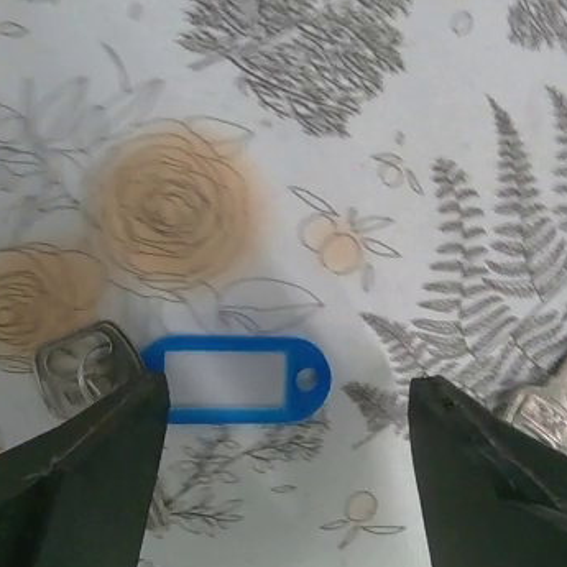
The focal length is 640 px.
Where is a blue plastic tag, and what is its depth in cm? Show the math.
Location: (234, 364)
Opposite edges: (236, 336), (236, 423)
Size in pixels = 423 − 336 = 87 px
Physical size ≈ 2.2 cm
Distance = focal length × physical size ÷ size in pixels = 640 × 2.2 ÷ 87 = 16.2 cm
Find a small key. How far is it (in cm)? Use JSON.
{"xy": [544, 410], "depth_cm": 17.7}
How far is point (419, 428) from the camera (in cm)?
15.3
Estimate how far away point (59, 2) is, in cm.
14.8
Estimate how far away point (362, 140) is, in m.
0.164
